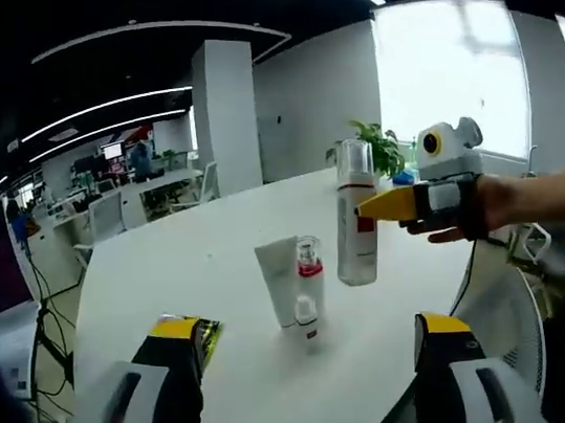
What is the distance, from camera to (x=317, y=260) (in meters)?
0.329

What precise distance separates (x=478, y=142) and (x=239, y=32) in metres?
3.580

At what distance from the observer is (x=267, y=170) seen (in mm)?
4061

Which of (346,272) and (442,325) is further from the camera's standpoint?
(346,272)

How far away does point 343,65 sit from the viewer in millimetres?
2328

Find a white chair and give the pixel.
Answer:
(506, 306)

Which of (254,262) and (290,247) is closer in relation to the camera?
(290,247)

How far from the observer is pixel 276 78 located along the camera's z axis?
3.251m

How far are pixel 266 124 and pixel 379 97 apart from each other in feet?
6.941

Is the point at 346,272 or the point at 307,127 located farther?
the point at 307,127

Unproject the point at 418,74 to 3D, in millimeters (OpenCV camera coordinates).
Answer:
(1403, -1491, 1699)

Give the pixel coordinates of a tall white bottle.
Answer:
(356, 231)

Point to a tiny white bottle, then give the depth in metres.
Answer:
(305, 318), 0.273 metres

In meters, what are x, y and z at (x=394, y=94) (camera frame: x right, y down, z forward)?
(1.225, -1.338, 2.014)

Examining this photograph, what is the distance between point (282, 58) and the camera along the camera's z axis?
3.013m

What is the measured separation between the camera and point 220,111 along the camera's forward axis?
8.898ft

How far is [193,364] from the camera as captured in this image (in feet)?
0.230

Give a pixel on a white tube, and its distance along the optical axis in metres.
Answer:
[278,280], 0.296 metres

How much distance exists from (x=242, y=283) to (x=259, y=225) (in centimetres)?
32.8

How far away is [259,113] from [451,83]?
3178mm

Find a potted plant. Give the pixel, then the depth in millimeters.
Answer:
(382, 147), 948 millimeters

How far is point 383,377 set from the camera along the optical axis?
23.1 cm

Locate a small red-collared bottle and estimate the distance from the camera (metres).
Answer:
(309, 261), 0.318 metres
